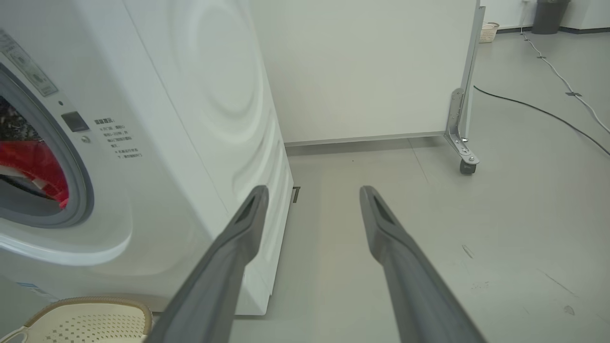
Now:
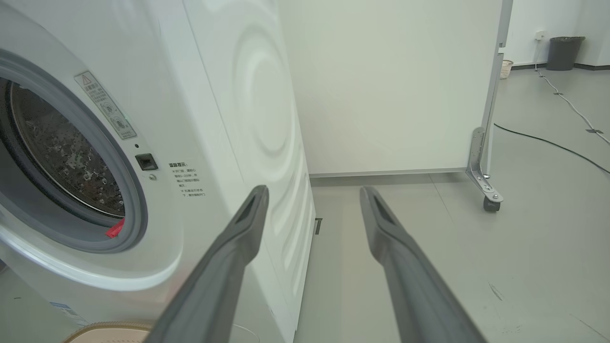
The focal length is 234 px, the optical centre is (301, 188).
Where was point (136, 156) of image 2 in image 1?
[62, 115]
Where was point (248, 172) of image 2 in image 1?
[197, 131]
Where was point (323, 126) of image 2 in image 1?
[298, 89]
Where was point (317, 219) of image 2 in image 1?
[295, 188]
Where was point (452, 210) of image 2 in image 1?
[429, 175]
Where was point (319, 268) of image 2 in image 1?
[296, 236]
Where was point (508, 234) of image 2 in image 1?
[482, 196]
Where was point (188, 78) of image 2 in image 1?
[100, 14]
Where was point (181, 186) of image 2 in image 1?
[114, 147]
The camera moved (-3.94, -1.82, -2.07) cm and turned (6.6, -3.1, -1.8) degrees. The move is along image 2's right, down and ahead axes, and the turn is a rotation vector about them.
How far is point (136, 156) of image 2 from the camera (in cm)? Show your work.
Same point in image 1: (62, 115)
Lens distortion: too large to triangulate
Depth by eye ≈ 28.8 cm
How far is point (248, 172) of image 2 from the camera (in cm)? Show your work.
Same point in image 1: (197, 131)
Lens distortion: small
Without the rotation = (197, 131) rotated by (-6.6, 3.1, 1.8) degrees = (215, 157)
Disparity in x = 215 - 248 = -33 px
Pixels from centre = 215 - 301 = -86 px
Depth = (focal length · move right - pixels from centre · move ahead) / disparity = (234 · (-3.94) - (-86) · (-2.07)) / (-33) = (-921.96 - 178.02) / (-33) = -1099.98 / (-33) = 33.3 cm
